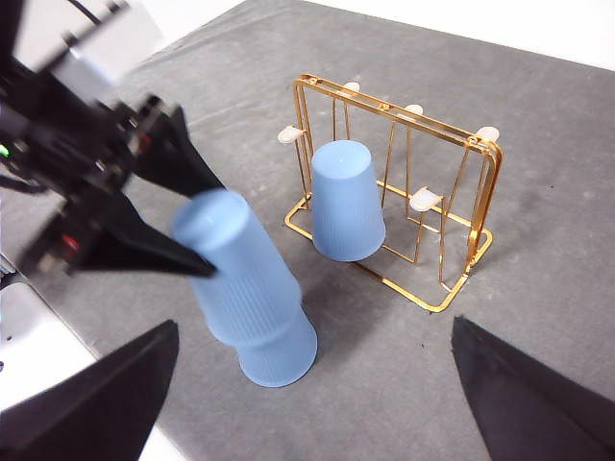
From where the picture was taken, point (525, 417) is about 8.7 centimeters away.
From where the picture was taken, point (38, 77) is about 23.3 centimeters away.
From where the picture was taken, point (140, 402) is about 10.1 centimeters away.
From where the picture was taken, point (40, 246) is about 24.2 centimeters away.
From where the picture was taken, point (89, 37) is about 23.9 centimeters away.
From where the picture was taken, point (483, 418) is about 10.4 centimeters away.
